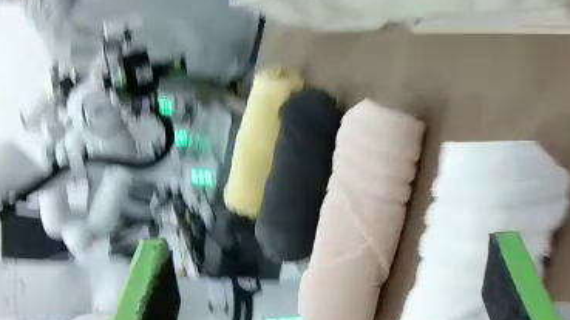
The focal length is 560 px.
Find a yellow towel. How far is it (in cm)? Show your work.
Position in the image: (241, 164)
Edges: (233, 211), (282, 70)
Span in the image = sqrt((282 - 233)**2 + (211 - 70)**2) = 149 px
True span ~ 22.9 cm
Distance from the camera = focal length * true span / span in the image = 560 * 22.9 / 149 = 86.1 cm
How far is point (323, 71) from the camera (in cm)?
79.4
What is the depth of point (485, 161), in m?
0.313
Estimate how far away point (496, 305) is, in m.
0.124
